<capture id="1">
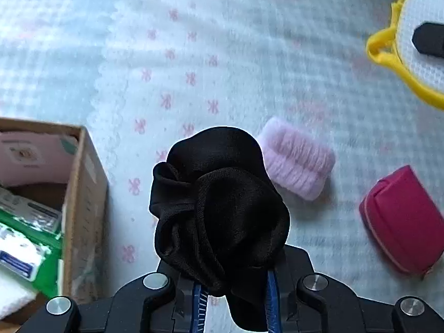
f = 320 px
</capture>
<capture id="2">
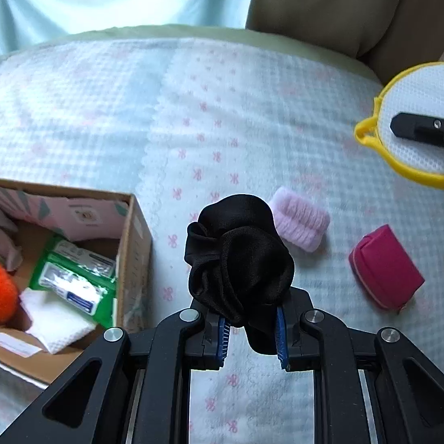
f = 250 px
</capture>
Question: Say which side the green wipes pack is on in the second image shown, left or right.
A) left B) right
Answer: A) left

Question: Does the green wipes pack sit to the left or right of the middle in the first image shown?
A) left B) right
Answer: A) left

